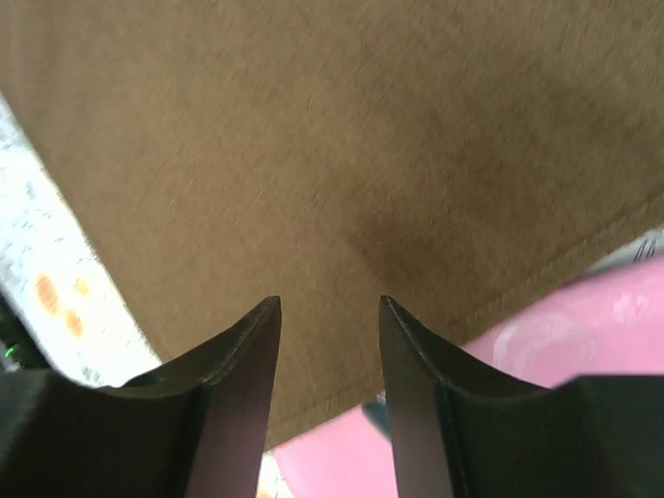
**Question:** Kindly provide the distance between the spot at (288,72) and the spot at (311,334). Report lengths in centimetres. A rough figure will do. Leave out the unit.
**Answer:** 13

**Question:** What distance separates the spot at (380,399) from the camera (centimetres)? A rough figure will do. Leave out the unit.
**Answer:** 20

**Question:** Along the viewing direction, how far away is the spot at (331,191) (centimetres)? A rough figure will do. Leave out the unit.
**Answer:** 19

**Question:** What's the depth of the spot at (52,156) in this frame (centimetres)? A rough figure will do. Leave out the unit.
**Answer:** 30

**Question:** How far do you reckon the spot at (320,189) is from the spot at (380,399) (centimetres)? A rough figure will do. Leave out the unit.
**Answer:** 11

